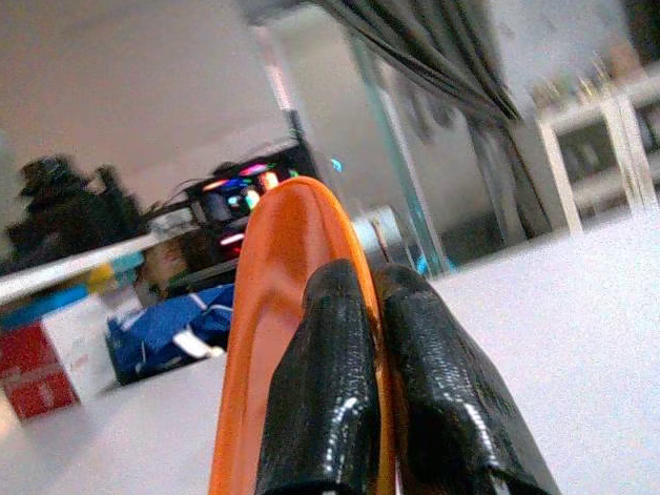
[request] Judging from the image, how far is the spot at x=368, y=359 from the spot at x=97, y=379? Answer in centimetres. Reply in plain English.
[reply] Straight-line distance, the spot at x=368, y=359 to the spot at x=97, y=379: 107.7 centimetres.
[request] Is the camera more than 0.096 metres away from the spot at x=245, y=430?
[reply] yep
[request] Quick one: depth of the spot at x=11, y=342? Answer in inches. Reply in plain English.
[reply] The spot at x=11, y=342 appears at a camera distance of 34.8 inches.
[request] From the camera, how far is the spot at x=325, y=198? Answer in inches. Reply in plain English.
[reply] The spot at x=325, y=198 lies at roughly 5.1 inches from the camera.
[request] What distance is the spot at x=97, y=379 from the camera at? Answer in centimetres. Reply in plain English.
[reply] The spot at x=97, y=379 has a depth from the camera of 96.0 centimetres.
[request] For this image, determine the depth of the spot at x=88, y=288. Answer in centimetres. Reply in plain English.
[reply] The spot at x=88, y=288 is at a depth of 103.0 centimetres.
